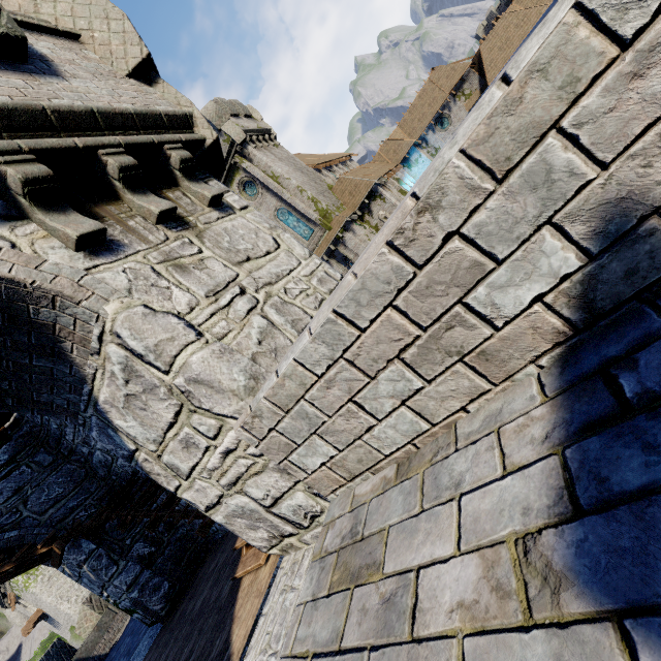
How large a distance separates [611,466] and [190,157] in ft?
17.6

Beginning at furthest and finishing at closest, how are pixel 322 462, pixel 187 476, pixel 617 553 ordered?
pixel 187 476, pixel 322 462, pixel 617 553

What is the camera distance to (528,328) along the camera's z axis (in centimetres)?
155

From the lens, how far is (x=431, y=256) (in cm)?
151

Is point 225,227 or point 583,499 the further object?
point 225,227

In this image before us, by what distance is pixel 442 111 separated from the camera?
39.1 meters

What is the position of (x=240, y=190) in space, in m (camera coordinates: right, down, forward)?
(-8.14, -12.60, 29.77)

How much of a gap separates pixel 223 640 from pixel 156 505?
5537mm

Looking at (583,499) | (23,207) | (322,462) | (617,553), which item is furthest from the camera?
(23,207)

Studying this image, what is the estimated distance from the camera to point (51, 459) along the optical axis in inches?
326

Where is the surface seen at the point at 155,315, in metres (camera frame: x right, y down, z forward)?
(-1.49, -0.13, 2.82)

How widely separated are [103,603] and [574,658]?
21541 mm

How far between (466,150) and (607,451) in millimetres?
1183

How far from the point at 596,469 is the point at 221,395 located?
249 centimetres

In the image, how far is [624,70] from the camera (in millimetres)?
1044

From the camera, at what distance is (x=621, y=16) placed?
0.99m

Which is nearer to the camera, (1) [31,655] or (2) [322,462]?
(2) [322,462]

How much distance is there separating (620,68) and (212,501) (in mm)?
4601

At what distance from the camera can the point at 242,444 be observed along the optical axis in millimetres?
3076

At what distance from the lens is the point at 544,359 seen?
5.25 feet

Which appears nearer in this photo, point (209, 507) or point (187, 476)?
point (187, 476)

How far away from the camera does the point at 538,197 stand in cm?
128

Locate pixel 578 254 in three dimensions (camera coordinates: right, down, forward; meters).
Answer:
(1.00, -0.31, 1.33)
